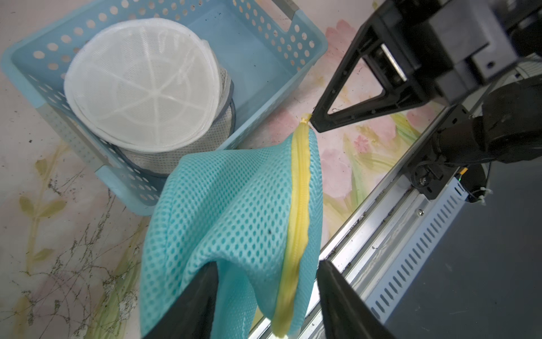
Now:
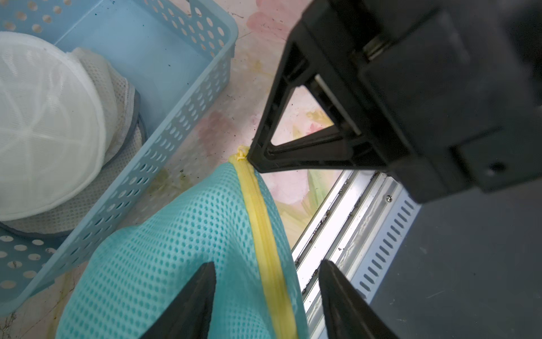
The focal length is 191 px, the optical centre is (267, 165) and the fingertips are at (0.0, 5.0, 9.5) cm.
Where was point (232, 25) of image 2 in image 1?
[324, 39]
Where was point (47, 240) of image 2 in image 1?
[153, 178]
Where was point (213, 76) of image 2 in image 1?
[301, 76]
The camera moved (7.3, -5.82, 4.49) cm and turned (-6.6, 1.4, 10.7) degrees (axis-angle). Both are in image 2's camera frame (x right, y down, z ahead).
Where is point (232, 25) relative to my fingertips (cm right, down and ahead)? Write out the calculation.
Match in image 1: (324, 39)
Lens distortion: small
Corrected for the turn = (324, 39) rotated by (6.6, -1.4, -10.7) degrees = (295, -3)
Shift in x = 295 − 232 = 63 px
Pixels from centre = 295 − 267 = 28 px
Depth = (focal length × move right − pixels from centre × move ahead) ÷ shift = (191 × 7.3 − 28 × 4.49) ÷ 63 = (1394.3 − 125.72) ÷ 63 = 1268.58 ÷ 63 = 20.1 cm
Right of the camera ≈ -3.7 cm
Down from the camera ≈ -13.9 cm
From the fingertips = (right, down, depth) − fingertips = (-3.7, -13.9, 20.1) − (0.0, 5.0, 9.5) = (-3.7, -18.9, 10.6) cm
Between the fingers? no
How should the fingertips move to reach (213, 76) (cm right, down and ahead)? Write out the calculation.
Match in image 1: (301, 76)
Lens distortion: small
Corrected for the turn = (301, 76) rotated by (6.6, -1.4, -10.7) degrees = (278, 43)
Shift in x = 278 − 213 = 65 px
Pixels from centre = 278 − 267 = 11 px
Depth = (focal length × move right − pixels from centre × move ahead) ÷ shift = (191 × 7.3 − 11 × 4.49) ÷ 65 = (1394.3 − 49.39) ÷ 65 = 1344.91 ÷ 65 = 20.7 cm
Right of the camera ≈ -5.8 cm
Down from the camera ≈ -9.0 cm
From the fingertips = (right, down, depth) − fingertips = (-5.8, -9.0, 20.7) − (0.0, 5.0, 9.5) = (-5.8, -14.0, 11.2) cm
Between the fingers? no
